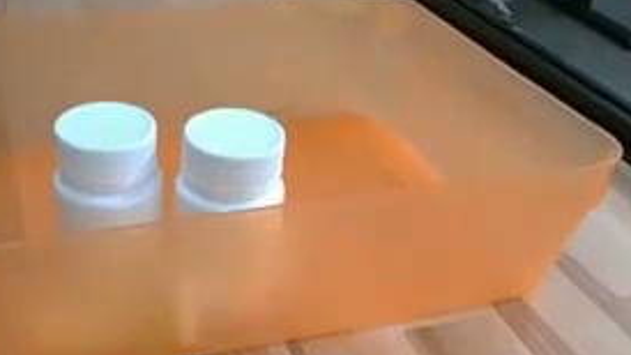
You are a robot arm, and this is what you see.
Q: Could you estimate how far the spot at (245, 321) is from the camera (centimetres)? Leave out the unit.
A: 26.0
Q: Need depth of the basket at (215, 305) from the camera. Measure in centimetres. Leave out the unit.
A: 24.8
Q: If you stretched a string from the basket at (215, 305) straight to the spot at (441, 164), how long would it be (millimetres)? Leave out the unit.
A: 179
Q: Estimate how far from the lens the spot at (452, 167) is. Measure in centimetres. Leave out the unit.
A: 38.4
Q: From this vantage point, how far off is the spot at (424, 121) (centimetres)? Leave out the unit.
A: 40.5
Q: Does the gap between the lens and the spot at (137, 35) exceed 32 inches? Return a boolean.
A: False
